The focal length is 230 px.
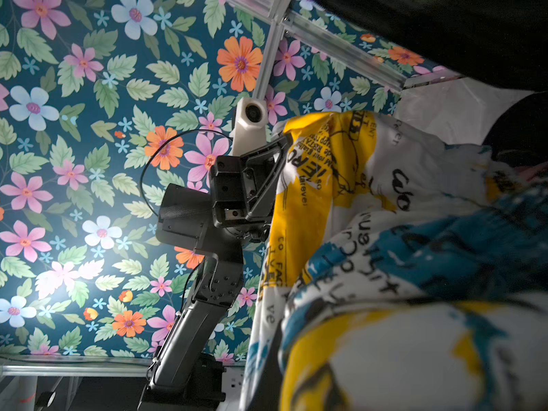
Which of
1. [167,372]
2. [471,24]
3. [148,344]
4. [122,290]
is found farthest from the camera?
[148,344]

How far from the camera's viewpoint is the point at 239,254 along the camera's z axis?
1.078 feet

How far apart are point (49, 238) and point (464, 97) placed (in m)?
1.035

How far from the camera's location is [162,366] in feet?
1.211

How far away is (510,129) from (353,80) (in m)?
0.486

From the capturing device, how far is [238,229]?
27.8 cm

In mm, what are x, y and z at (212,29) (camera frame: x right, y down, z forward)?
(-148, -403, 567)

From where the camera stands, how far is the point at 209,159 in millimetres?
656

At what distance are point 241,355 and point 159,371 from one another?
57.5cm

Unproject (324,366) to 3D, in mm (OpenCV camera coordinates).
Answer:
(13, 38, 58)

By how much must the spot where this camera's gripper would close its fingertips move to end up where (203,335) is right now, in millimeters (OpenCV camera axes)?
(-111, 134, 265)

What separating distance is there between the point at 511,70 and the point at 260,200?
313 mm

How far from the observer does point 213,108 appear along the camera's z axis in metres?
0.621

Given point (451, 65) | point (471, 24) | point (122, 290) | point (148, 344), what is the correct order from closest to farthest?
point (471, 24) → point (451, 65) → point (122, 290) → point (148, 344)

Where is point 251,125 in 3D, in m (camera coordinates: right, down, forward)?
(-0.025, -0.088, 0.272)

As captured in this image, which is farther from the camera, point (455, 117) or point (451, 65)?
point (455, 117)

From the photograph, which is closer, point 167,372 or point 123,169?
point 167,372

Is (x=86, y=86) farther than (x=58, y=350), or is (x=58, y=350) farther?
(x=58, y=350)

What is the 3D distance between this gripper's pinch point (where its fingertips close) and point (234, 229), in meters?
0.194

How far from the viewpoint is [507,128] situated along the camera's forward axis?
257 millimetres

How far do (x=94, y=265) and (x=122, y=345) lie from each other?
26.2 centimetres

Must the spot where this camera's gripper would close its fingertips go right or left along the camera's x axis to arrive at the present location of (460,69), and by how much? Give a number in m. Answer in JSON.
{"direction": "right", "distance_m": 0.204}

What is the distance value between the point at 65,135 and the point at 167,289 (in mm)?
460

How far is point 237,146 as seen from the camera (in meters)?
0.280

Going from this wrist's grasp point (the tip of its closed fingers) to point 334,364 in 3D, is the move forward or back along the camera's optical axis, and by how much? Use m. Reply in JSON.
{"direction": "back", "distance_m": 0.039}

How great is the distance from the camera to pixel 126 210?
2.162ft

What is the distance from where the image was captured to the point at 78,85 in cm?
55.8
